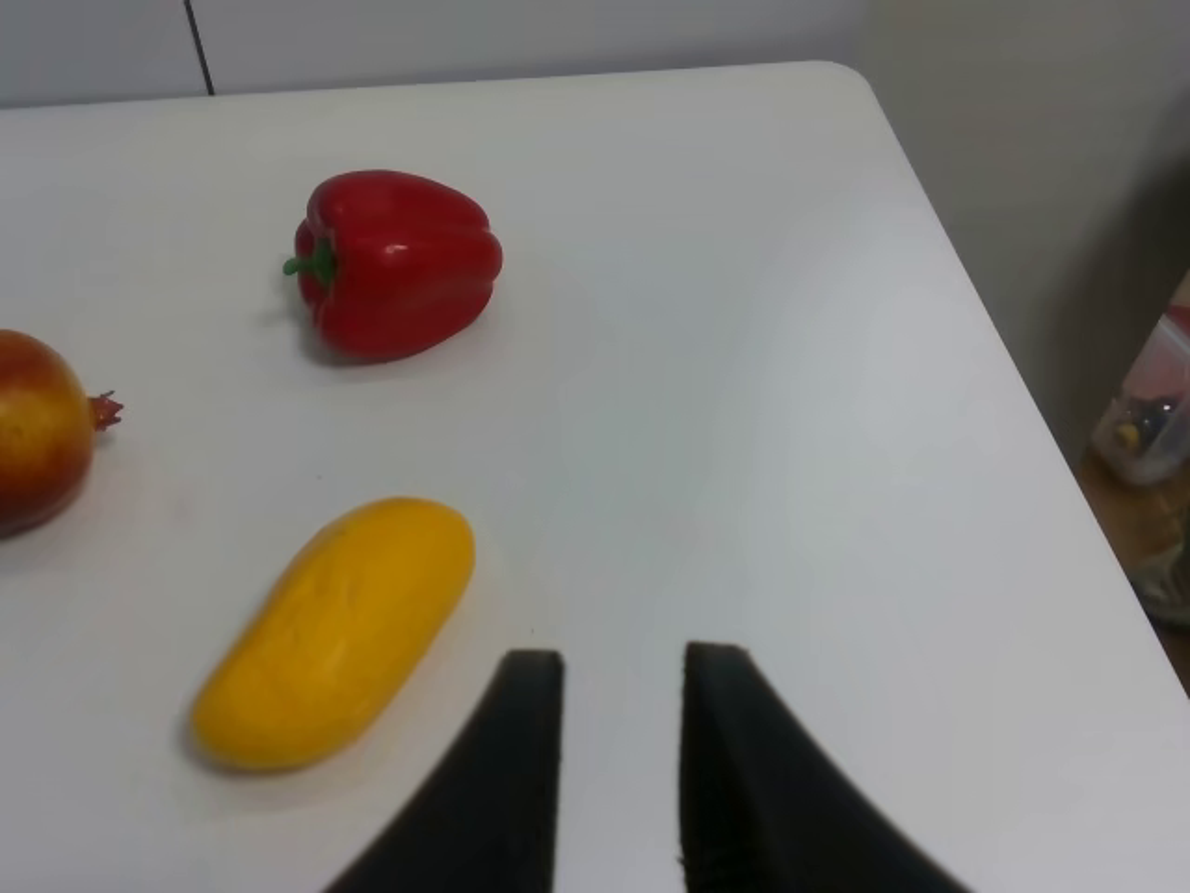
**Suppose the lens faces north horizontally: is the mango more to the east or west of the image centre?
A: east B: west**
B

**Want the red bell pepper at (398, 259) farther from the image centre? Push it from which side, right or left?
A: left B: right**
B

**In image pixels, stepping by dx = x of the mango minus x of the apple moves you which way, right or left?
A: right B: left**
A

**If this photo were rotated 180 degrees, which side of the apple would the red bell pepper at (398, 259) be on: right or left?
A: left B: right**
A

